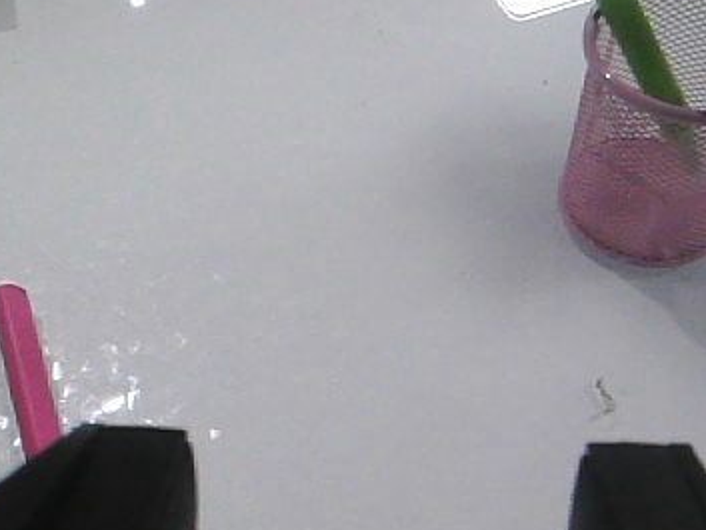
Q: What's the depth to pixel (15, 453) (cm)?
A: The depth is 40.2 cm.
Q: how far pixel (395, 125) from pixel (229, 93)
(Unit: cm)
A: Best guess: 9.2 cm.
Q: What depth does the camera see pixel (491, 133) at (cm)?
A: It's 50.4 cm away.
